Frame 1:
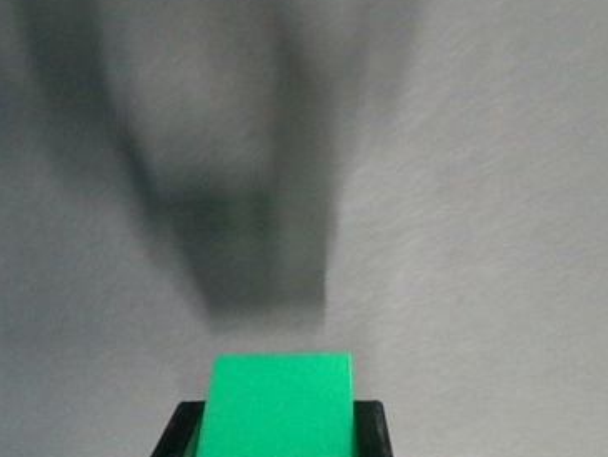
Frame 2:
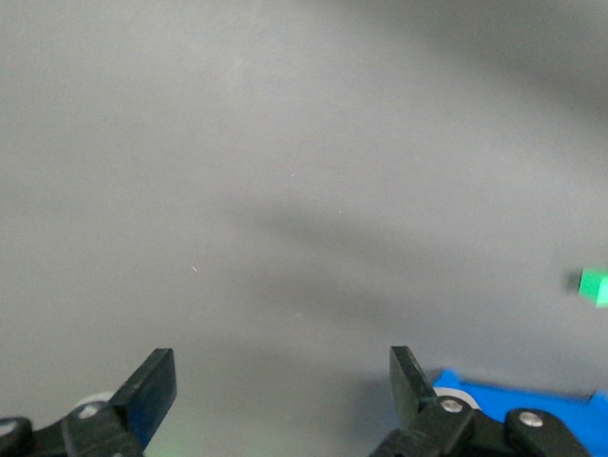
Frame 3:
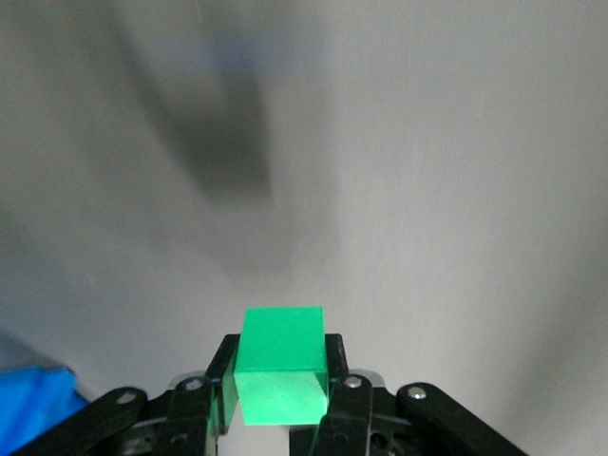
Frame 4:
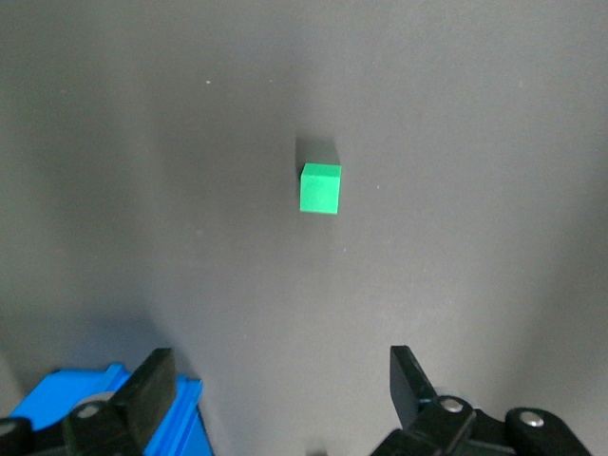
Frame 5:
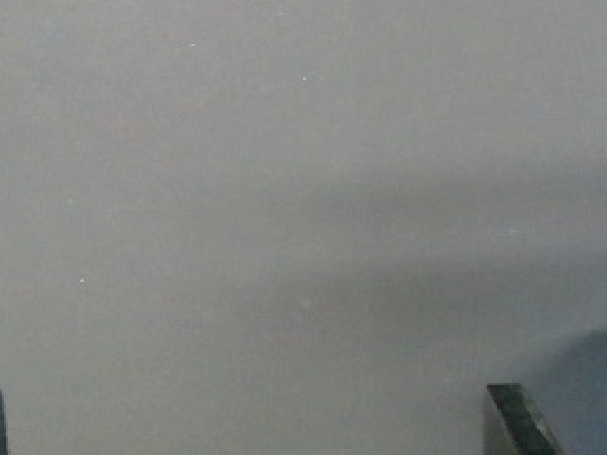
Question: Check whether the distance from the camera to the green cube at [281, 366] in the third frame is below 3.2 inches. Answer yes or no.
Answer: No

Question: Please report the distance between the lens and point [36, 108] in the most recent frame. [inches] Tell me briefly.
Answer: 21.8 inches from the camera.

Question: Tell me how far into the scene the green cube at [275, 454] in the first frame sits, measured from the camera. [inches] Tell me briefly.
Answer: The green cube at [275, 454] in the first frame sits about 5.4 inches away.

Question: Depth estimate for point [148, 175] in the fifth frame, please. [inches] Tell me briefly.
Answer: 22.5 inches or so.

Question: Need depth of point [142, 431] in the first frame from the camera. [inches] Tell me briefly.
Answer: I'd say 8.9 inches.

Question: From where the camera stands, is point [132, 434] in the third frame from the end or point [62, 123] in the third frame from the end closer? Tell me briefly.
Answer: Point [132, 434] in the third frame from the end is closest.

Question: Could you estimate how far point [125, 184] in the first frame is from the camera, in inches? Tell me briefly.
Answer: Somewhere near 6.6 inches.

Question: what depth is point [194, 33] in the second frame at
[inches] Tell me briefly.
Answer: The camera is 16.7 inches from point [194, 33] in the second frame.

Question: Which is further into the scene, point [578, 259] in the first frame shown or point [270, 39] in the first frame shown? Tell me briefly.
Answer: Point [578, 259] in the first frame shown, by depth.

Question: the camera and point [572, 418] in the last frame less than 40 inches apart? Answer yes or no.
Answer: Yes

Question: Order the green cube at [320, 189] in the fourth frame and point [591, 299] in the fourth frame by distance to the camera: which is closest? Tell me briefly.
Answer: The green cube at [320, 189] in the fourth frame is closer to the camera.

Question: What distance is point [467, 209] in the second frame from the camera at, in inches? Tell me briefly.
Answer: It's about 19.9 inches away.

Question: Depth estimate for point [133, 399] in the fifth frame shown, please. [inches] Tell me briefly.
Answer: About 24.2 inches.

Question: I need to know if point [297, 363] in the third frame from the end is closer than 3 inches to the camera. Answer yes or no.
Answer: No

